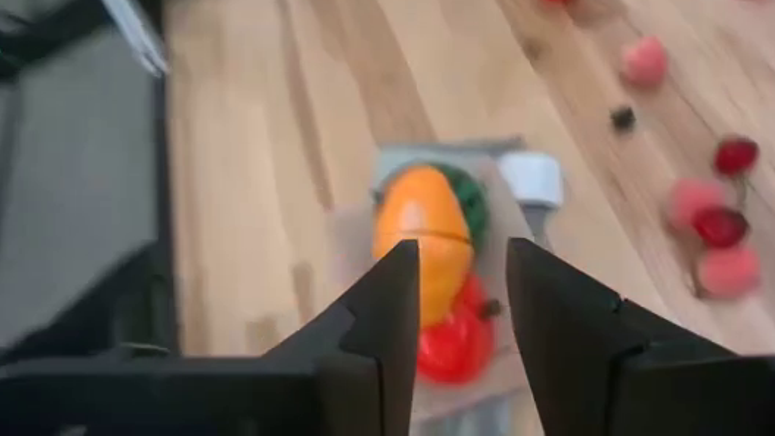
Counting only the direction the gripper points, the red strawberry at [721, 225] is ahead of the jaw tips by 0.129 m.
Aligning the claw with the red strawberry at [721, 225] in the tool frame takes 0.149 m right and 0.056 m down.
